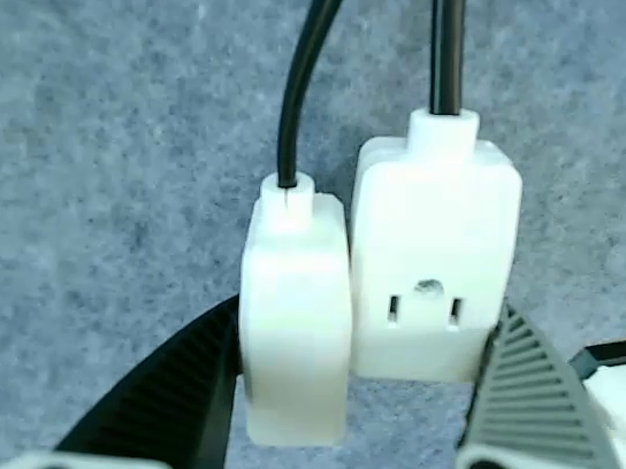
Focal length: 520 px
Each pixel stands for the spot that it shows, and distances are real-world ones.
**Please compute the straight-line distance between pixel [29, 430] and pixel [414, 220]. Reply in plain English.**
Straight-line distance, pixel [29, 430] to pixel [414, 220]: 128 millimetres.

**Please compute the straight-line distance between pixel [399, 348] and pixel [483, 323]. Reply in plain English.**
Straight-line distance, pixel [399, 348] to pixel [483, 323]: 17 millimetres.

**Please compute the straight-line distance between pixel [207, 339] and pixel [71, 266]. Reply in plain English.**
Straight-line distance, pixel [207, 339] to pixel [71, 266]: 39 millimetres.

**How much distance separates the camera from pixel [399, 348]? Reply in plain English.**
From the lens, pixel [399, 348] is about 108 millimetres away.

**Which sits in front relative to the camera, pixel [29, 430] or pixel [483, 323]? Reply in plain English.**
Of pixel [29, 430] and pixel [483, 323], the camera is closer to pixel [483, 323].

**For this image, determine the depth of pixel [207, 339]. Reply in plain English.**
The distance between the lens and pixel [207, 339] is 109 millimetres.

